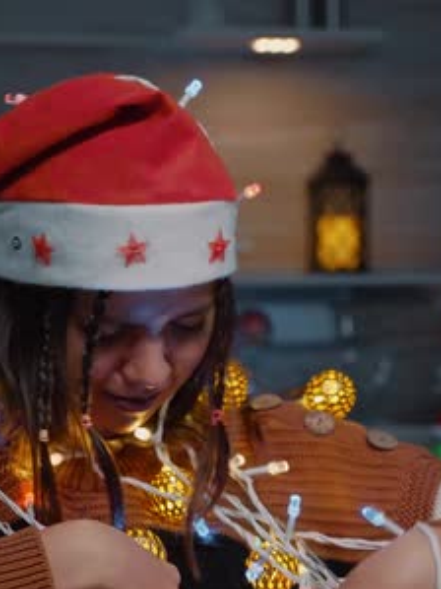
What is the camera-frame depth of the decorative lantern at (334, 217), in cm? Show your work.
Opposite edges: (338, 145), (338, 272)
True size across the view ~ 29.7 cm
Apparent size = 272 - 145 = 127 px
Focal length ~ 1490 px
Distance from the camera = focal length * true size / apparent size = 1490 * 29.7 / 127 = 348.4 cm
